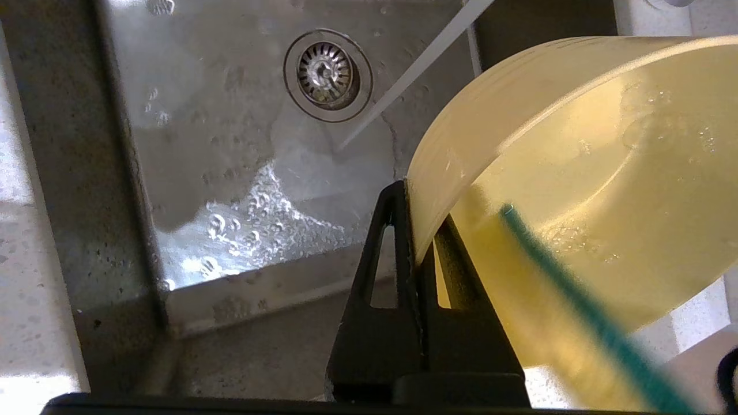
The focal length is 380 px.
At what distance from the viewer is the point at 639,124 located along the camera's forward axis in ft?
0.46

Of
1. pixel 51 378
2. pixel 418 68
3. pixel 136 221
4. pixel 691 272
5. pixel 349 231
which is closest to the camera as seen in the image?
pixel 691 272

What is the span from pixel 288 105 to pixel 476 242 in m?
0.36

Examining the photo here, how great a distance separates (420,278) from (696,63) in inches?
4.02

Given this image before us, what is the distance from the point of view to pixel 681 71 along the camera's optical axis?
0.11m

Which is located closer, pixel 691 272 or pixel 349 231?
pixel 691 272

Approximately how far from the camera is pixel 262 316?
42.9cm

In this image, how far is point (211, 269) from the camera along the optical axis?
1.351 ft

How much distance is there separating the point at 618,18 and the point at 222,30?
43.2cm

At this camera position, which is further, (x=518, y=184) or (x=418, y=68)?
(x=418, y=68)

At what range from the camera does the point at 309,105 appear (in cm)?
46.7

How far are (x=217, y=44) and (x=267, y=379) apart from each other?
1.188 feet

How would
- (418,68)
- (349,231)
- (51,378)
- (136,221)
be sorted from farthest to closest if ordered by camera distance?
(349,231) → (136,221) → (418,68) → (51,378)

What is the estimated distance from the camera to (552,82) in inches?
3.33

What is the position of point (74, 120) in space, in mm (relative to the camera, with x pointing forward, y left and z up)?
(259, 207, 65)

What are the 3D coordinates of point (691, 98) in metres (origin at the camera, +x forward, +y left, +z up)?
(0.120, -0.104, 0.037)

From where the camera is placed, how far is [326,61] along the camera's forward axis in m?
0.48

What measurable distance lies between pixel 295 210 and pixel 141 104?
19.7 cm

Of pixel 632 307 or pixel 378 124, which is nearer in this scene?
pixel 632 307

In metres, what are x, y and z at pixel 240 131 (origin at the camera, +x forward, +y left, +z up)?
(0.432, 0.150, 0.094)

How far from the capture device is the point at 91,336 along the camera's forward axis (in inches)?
8.54

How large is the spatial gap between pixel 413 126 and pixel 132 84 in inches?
13.19

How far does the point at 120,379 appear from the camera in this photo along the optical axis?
25.1cm
